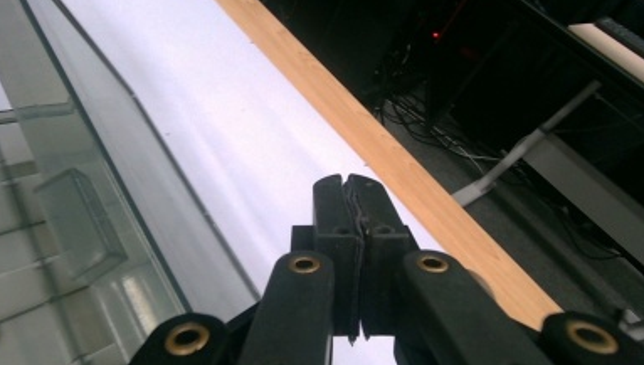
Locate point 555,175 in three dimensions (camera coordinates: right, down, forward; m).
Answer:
(0.898, -0.026, 1.417)

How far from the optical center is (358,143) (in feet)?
1.346

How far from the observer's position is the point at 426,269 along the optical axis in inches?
2.74

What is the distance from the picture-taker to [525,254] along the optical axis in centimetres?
148.0

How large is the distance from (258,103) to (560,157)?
139.9cm

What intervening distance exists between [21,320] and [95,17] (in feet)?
0.937

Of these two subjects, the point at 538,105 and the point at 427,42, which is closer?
the point at 538,105

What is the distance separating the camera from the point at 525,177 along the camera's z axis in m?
1.799

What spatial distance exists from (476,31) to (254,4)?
1.496m

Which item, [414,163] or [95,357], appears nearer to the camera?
[95,357]

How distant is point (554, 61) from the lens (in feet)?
5.140

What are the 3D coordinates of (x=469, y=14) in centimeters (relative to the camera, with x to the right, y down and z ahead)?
(67.8, -77.3, 168.4)

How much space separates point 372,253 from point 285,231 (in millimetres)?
199

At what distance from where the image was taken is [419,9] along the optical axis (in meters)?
1.400

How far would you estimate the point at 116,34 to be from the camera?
1.103 ft

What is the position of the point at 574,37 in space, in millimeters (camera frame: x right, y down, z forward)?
(547, -314, 800)

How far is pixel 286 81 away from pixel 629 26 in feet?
5.383

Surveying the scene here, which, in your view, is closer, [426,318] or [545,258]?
[426,318]

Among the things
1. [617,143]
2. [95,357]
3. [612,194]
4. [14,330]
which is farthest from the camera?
[617,143]

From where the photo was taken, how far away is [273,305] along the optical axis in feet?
0.200

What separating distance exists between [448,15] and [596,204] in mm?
1028

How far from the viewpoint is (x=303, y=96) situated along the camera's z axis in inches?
16.75

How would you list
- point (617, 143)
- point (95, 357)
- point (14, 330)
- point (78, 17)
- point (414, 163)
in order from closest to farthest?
1. point (95, 357)
2. point (14, 330)
3. point (78, 17)
4. point (414, 163)
5. point (617, 143)
